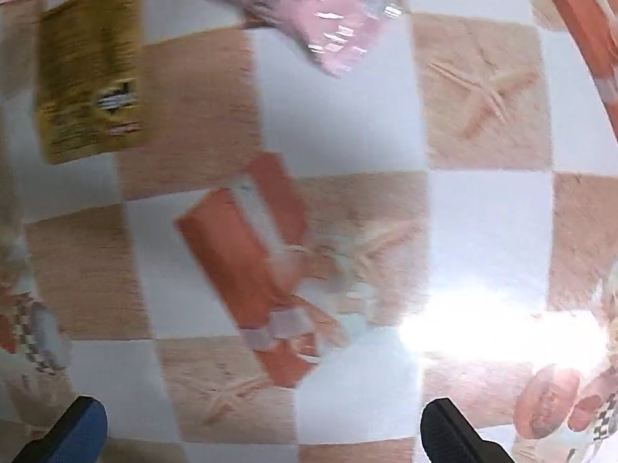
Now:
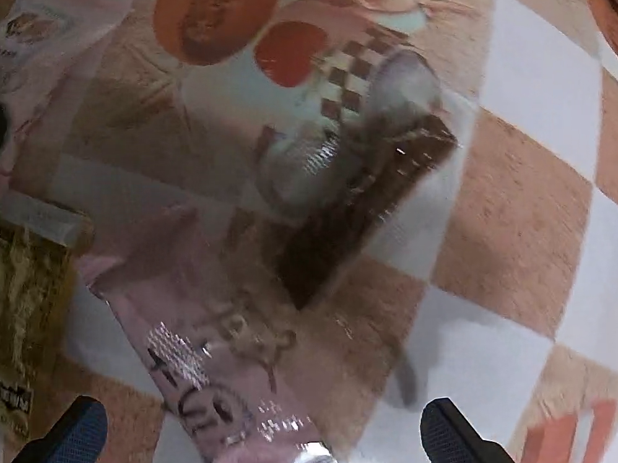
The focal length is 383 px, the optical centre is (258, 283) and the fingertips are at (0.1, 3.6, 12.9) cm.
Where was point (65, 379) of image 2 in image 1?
[155, 60]
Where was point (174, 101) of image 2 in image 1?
out of view
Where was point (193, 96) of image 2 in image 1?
out of view
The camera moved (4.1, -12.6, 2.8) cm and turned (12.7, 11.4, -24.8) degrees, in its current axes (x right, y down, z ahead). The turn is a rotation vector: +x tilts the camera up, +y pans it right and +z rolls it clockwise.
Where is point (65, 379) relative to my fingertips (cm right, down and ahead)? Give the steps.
In image 1: (155, 60)
Lens distortion: too large to triangulate
Estimated depth ≈ 13.7 cm
Right of the camera ≈ -7.8 cm
Down from the camera ≈ 3.9 cm
Offset = (right, down, depth) - fingertips = (-7.8, 3.9, 13.7) - (0.1, 3.6, 12.9) = (-7.9, 0.3, 0.8) cm
Between the fingers? no
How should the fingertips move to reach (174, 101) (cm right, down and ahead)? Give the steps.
In image 1: out of view, so can't triangulate
Estimated depth ≈ 13.0 cm
Right of the camera ≈ -3.2 cm
Down from the camera ≈ -6.9 cm
Offset = (right, down, depth) - fingertips = (-3.2, -6.9, 13.0) - (0.1, 3.6, 12.9) = (-3.3, -10.5, 0.1) cm
Between the fingers? no
